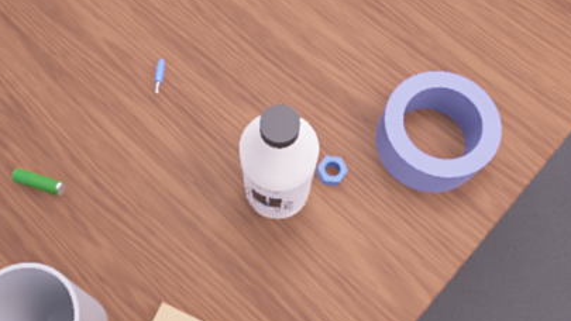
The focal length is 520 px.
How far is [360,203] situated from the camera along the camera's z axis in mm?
521

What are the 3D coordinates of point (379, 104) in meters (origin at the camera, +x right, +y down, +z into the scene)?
(0.100, -0.059, 0.559)

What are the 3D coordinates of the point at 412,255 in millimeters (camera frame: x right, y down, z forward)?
(122, 92, 504)

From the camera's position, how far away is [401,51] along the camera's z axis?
0.582 metres

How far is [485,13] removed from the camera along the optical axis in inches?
23.72

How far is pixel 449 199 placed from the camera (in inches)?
20.66

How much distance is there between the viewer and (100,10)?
591 mm

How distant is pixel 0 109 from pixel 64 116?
2.71 inches

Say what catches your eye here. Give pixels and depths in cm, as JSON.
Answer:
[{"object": "plug", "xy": [160, 75], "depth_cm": 55.6}, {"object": "battery", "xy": [38, 182], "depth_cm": 50.4}, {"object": "nut", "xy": [334, 164], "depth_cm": 52.6}, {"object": "bottle", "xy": [278, 161], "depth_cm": 39.4}]

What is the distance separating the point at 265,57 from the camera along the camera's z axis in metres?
0.575

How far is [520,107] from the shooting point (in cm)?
56.2

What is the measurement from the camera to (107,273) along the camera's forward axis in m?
0.490
